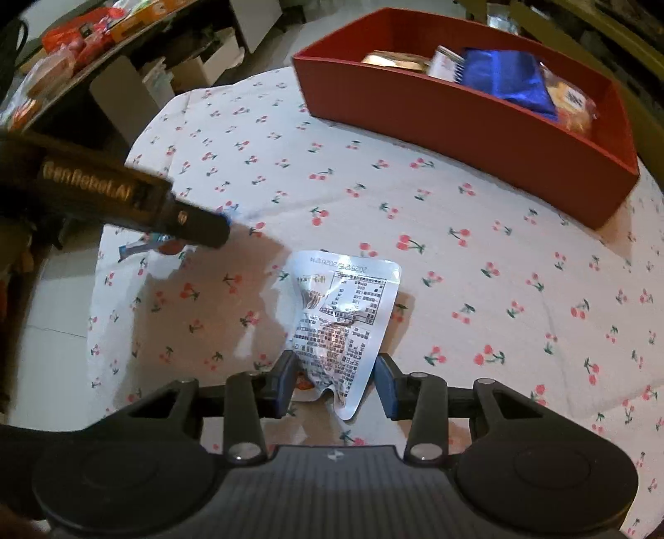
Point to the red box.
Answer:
(477,125)

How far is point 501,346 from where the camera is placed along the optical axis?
0.531 ft

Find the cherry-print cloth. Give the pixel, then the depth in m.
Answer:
(477, 290), 0.178 m

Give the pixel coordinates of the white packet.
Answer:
[345,324]

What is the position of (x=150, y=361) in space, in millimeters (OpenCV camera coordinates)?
(-134, 53, 190)

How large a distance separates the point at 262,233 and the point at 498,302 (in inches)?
6.60

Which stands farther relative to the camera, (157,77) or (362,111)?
(157,77)

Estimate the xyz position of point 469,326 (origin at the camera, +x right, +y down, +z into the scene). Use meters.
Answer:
(0.078, 0.023, 0.170)

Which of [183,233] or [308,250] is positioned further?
[308,250]

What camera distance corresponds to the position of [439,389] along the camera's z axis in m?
0.086

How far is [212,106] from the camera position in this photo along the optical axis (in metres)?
0.311

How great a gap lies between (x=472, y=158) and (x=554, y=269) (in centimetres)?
10.4

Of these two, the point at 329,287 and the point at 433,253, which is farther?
the point at 433,253

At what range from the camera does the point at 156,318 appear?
0.670ft

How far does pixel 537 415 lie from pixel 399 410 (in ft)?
0.155

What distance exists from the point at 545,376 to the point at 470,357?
0.052 meters

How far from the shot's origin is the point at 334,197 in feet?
0.729

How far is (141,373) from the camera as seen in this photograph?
18.8 cm

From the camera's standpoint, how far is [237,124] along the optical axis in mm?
290

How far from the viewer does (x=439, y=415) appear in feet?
0.233
